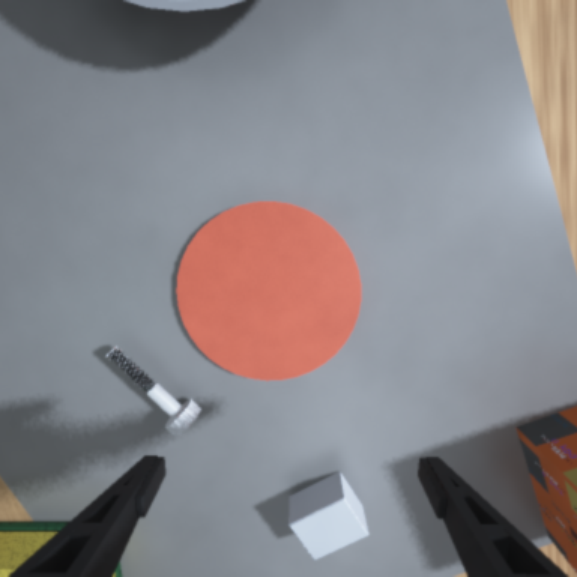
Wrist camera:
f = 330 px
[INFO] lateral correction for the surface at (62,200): left
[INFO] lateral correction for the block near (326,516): right
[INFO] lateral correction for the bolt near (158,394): left
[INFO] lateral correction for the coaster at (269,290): left
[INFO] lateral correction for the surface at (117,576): left
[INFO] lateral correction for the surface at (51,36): left
